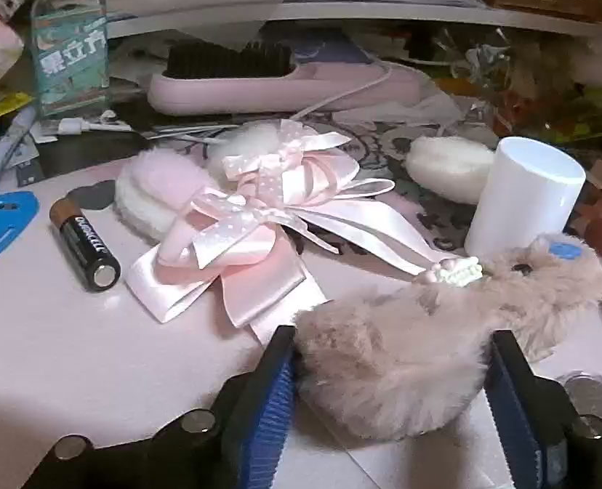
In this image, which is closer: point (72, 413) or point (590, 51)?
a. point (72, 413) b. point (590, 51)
a

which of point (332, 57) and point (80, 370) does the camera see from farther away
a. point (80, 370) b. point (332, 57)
b

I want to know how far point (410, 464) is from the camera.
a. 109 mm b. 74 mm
a

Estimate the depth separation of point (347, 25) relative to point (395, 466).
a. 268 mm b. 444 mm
a

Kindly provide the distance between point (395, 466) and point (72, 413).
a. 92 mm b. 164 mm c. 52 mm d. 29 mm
a

